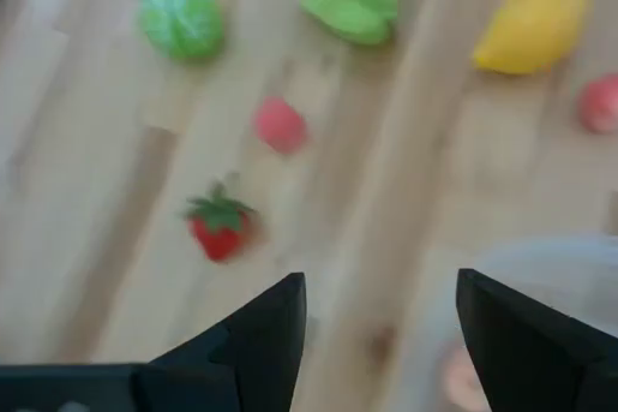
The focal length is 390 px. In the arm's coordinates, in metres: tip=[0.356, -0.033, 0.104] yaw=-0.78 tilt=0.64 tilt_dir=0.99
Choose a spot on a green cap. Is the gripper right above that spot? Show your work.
Green cap: at (219, 226)
Spot straight below the gripper: (392, 308)
Error right in the image ≈ -0.092 m
Error up in the image ≈ 0.044 m
Image right, in the arm's axes = (cos(yaw), sin(yaw)) = (cos(-0.78), sin(-0.78)) = (0.711, -0.703)
Image up, in the arm's axes = (-sin(yaw), cos(yaw)) = (0.703, 0.711)
Move = error right · image right + error up · image up = -0.092 · (0.711, -0.703) + 0.044 · (0.703, 0.711) = (-0.034, 0.096) m
New position = tip + move = (0.356, -0.033) + (-0.034, 0.096) = (0.322, 0.063) m
Length of the move = √((-0.034)² + 0.096²) = 0.102 m
Lined up (within 0.02 m)? 0.102 ≥ 0.02, so no
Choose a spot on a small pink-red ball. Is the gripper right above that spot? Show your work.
Small pink-red ball: at (280, 124)
Spot straight below the gripper: (392, 308)
Error right in the image ≈ -0.062 m
Error up in the image ≈ 0.105 m
Image right, in the arm's axes = (cos(yaw), sin(yaw)) = (cos(-0.78), sin(-0.78)) = (0.711, -0.703)
Image up, in the arm's axes = (-sin(yaw), cos(yaw)) = (0.703, 0.711)
Move = error right · image right + error up · image up = -0.062 · (0.711, -0.703) + 0.105 · (0.703, 0.711) = (0.030, 0.118) m
New position = tip + move = (0.356, -0.033) + (0.030, 0.118) = (0.386, 0.085) m
Length of the move = √(0.030² + 0.118²) = 0.122 m
Lined up (within 0.02 m)? 0.122 ≥ 0.02, so no
